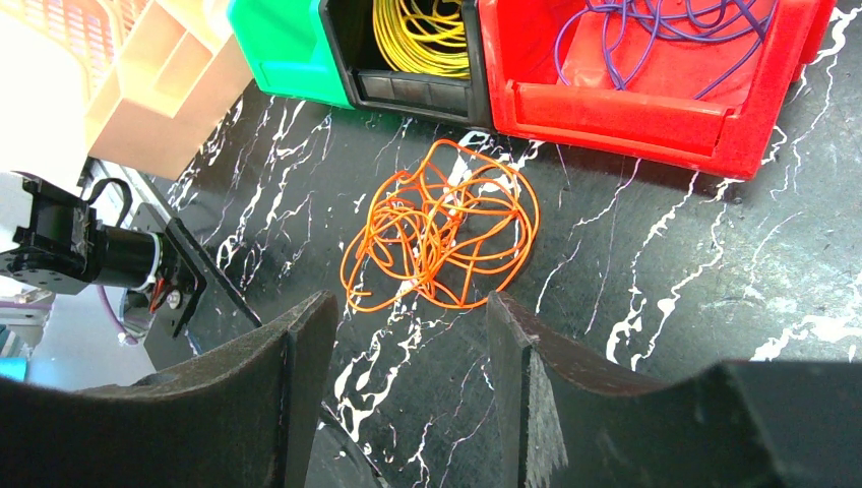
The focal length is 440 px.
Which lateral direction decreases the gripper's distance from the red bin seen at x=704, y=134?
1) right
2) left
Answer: 1
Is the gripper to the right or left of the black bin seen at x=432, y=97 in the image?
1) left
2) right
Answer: 1
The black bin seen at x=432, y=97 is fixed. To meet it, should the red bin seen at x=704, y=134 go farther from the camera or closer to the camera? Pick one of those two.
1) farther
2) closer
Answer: 1
